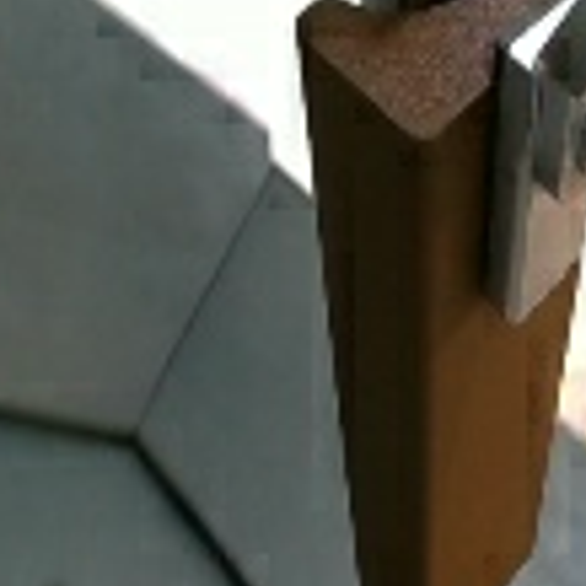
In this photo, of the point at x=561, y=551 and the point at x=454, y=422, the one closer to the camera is the point at x=454, y=422.
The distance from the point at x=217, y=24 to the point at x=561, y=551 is 24 inches.
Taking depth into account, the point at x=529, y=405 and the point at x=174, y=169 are 17 inches apart.
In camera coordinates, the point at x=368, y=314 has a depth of 6 inches.
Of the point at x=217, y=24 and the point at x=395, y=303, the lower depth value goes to the point at x=395, y=303.
